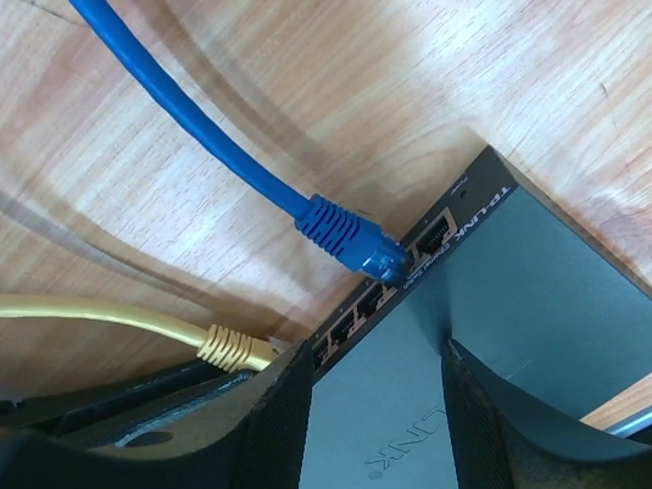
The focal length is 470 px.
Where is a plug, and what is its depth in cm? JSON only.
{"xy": [341, 232], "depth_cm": 12.9}
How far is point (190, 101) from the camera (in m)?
0.106
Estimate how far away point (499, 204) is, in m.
0.119
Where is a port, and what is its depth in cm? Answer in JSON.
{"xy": [366, 307], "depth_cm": 14.9}
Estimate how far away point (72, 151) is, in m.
0.123
